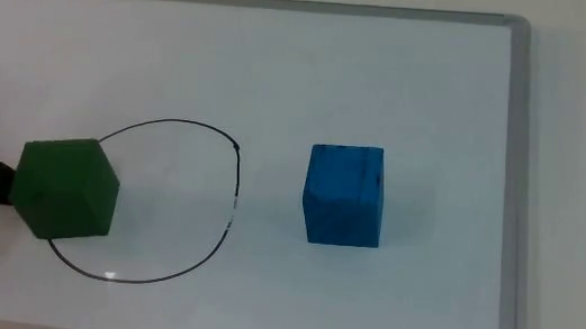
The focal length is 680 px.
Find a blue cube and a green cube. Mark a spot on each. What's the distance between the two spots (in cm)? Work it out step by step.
Blue cube: pixel (343, 183), depth ~ 43.5 cm
Green cube: pixel (65, 185), depth ~ 44.1 cm
Gap in the image plane ~ 17.7 cm
Depth gap = 44.1 - 43.5 = 0.6 cm
Distance = sqrt(gap in the image plane**2 + depth gap**2) = sqrt(17.7**2 + 0.6**2) = 17.7 cm
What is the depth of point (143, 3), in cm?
66.6
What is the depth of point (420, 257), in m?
0.46
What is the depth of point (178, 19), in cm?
64.6
